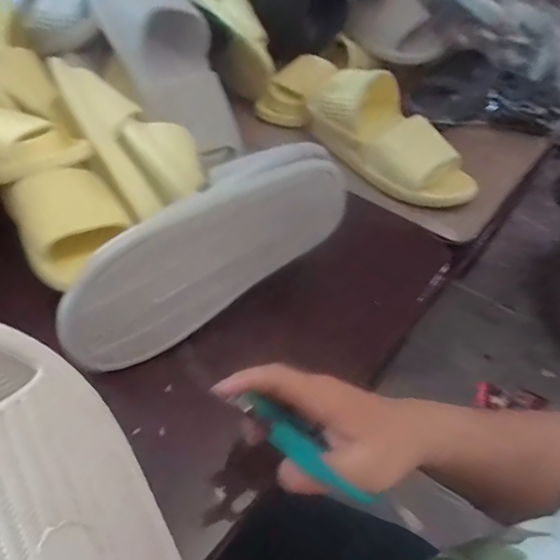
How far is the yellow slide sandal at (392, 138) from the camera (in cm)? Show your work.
Opposite edges: (335, 72), (448, 207)
Actual size ≈ 24.1 cm
Size in pixels = √((448 - 335)² + (207 - 72)²) = 176 px
Focal length ≈ 420 px
Distance from the camera = focal length · actual size / size in pixels = 420 · 24.1 / 176 = 57.5 cm
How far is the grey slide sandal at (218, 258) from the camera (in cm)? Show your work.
Opposite edges: (63, 352), (336, 164)
Actual size ≈ 31.5 cm
Size in pixels = √((336 - 63)² + (352 - 164)²) = 331 px
Distance from the camera = focal length · actual size / size in pixels = 420 · 31.5 / 331 = 40.0 cm
